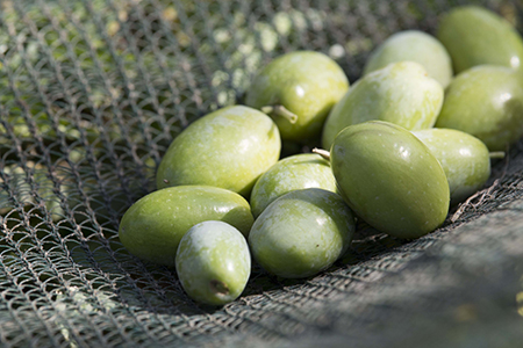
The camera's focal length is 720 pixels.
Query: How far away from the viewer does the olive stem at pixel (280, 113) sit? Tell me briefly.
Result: 15.0 cm.
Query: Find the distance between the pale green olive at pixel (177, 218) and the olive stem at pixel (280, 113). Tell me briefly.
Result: Around 3.6 cm, point to point.
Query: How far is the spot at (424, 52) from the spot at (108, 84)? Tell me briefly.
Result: Close to 7.4 cm.
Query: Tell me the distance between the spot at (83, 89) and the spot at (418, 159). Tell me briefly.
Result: That's roughly 8.1 cm.
